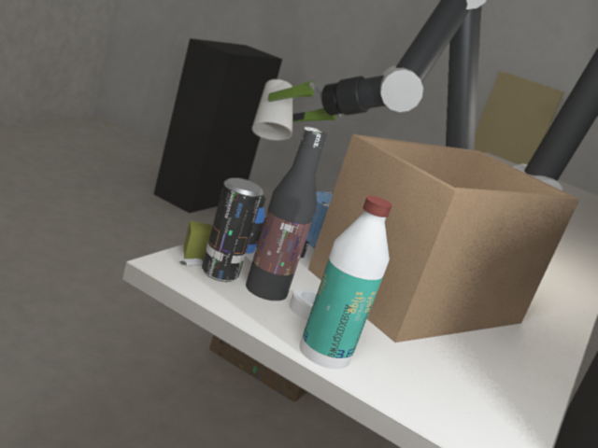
distance from camera to the cup at pixel (274, 114) ... 1285 mm
distance from camera to the cube at pixel (196, 240) ... 919 mm
3D distance between the bottle at pixel (348, 288) and pixel (573, 171) ... 3091 mm
pixel (354, 211) z distance from camera ... 940 mm
pixel (334, 234) depth value ... 973 mm
viewer distance to the bottle at pixel (348, 288) ... 737 mm
camera-to-pixel (152, 132) distance ... 4342 mm
